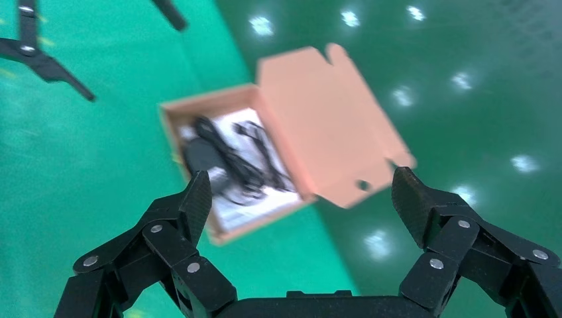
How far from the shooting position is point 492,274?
0.312ft

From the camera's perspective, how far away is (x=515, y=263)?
88 millimetres

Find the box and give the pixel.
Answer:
(199, 106)

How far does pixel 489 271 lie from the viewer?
9.6cm

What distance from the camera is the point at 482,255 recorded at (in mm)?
95

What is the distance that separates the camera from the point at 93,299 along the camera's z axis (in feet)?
0.240

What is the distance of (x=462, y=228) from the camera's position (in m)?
0.097

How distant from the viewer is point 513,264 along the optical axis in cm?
8.9

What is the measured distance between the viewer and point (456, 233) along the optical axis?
95 mm
